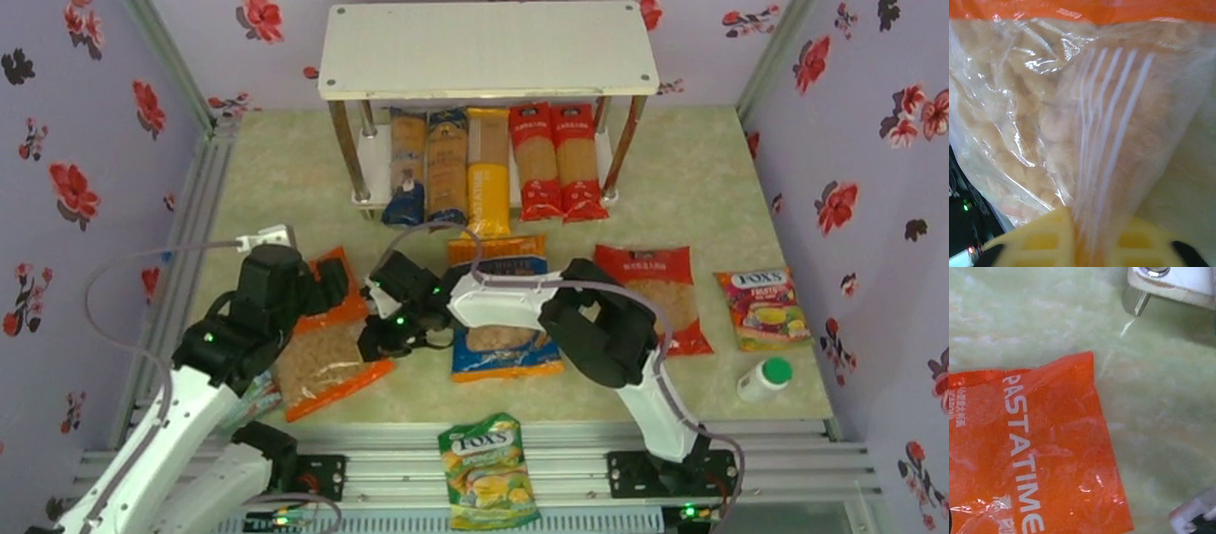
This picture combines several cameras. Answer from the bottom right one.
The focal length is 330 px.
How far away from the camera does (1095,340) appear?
0.33m

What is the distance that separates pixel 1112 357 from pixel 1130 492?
0.13 meters

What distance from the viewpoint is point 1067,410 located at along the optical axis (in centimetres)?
28.0

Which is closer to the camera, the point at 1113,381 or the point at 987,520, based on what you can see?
the point at 987,520

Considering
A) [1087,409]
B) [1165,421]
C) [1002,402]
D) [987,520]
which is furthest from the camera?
[1165,421]

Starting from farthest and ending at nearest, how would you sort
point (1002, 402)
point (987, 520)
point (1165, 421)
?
1. point (1165, 421)
2. point (1002, 402)
3. point (987, 520)

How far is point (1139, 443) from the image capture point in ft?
0.98

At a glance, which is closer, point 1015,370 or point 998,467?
point 998,467

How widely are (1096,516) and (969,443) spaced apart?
11.2 cm

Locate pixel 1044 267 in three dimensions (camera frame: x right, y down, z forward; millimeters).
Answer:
(-41, -146, 358)

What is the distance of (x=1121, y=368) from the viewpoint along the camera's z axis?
1.071 feet

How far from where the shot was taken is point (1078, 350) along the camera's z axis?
1.068 ft

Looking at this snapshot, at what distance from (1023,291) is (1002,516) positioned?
222 mm

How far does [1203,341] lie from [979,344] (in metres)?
0.23

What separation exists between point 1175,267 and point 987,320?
18.7 cm

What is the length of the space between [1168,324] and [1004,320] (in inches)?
6.86

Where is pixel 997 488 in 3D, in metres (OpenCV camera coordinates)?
(-0.060, 0.062, 0.236)

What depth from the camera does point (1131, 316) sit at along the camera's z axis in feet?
1.16

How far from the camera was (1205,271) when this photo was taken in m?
0.30

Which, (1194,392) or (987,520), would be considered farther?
(1194,392)

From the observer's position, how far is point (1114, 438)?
0.30 metres

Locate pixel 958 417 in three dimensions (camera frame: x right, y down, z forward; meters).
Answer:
(-0.092, 0.013, 0.247)

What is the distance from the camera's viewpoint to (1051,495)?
25.0cm
